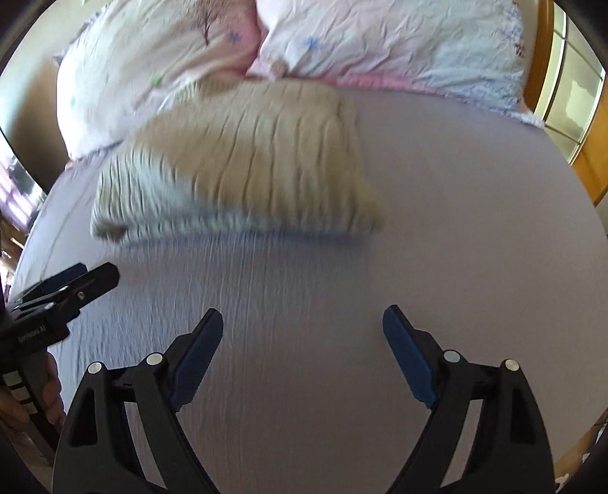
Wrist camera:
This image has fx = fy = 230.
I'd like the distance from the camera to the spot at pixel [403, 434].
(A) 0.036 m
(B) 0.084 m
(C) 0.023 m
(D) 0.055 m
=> B
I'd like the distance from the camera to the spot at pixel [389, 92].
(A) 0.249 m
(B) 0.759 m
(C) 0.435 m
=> A
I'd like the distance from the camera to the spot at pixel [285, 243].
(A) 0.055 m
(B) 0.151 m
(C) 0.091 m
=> B
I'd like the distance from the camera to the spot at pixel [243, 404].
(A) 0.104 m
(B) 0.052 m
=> A
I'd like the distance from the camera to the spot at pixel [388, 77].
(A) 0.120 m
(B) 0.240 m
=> B
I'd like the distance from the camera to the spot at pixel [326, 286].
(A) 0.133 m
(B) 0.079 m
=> A
